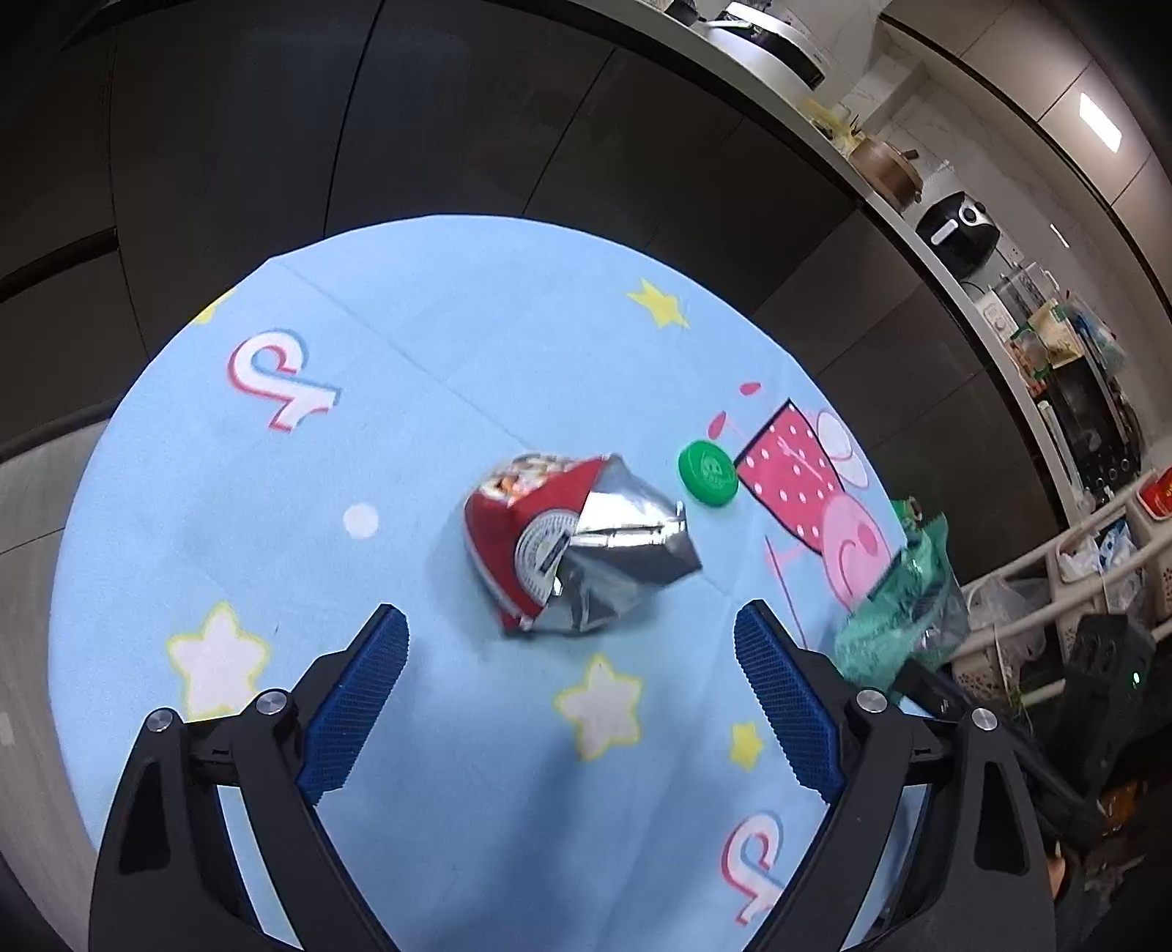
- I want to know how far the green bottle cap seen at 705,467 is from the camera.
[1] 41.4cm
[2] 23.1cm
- 2
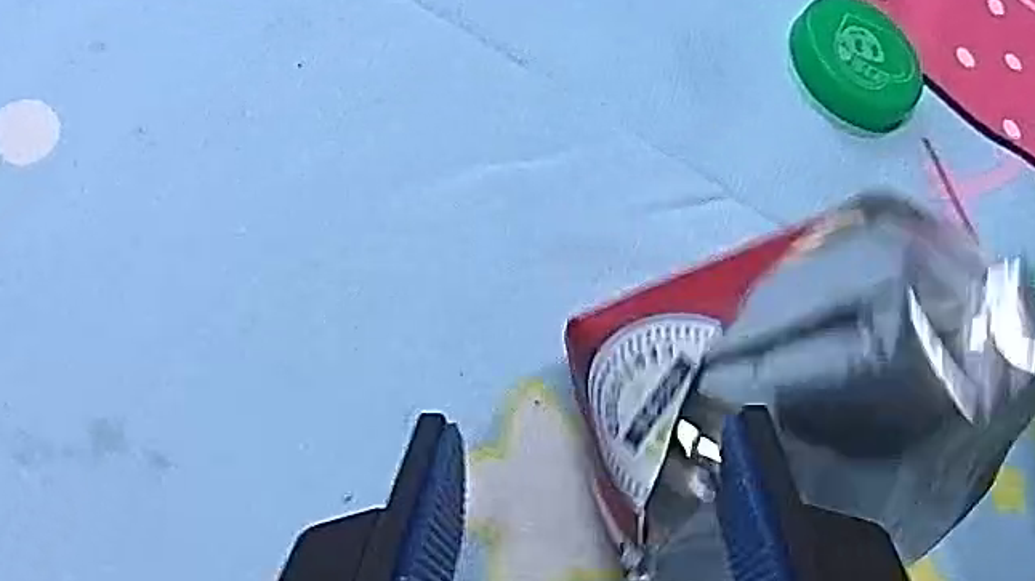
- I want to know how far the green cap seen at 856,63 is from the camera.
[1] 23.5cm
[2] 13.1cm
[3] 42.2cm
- 1
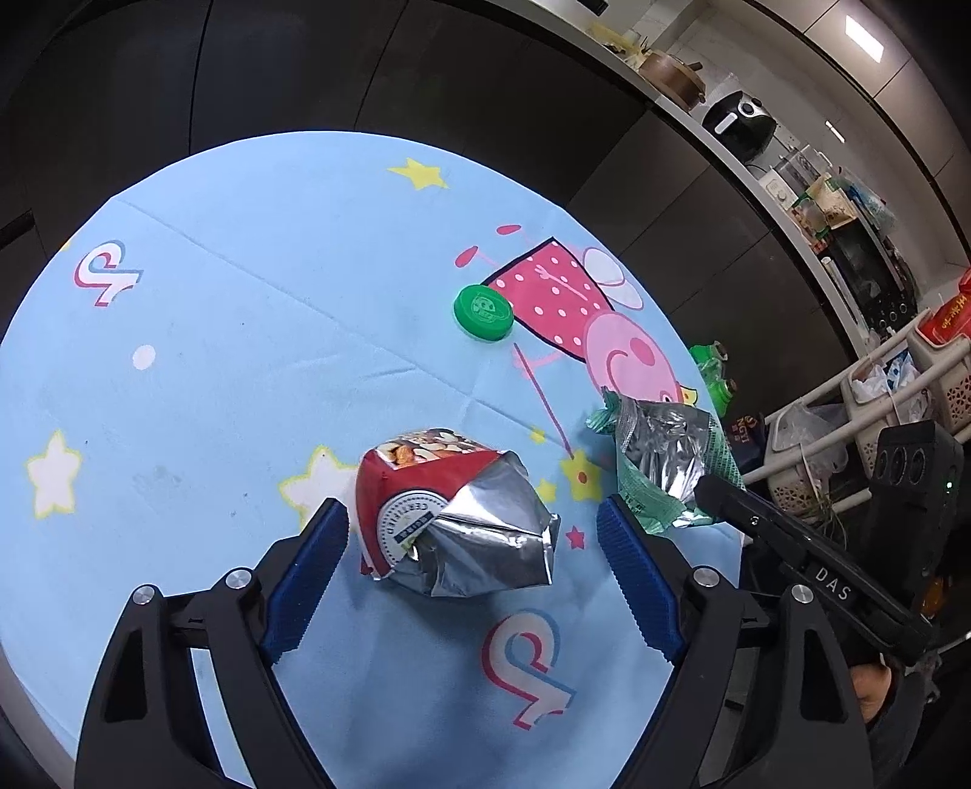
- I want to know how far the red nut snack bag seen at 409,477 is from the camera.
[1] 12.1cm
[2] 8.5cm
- 1
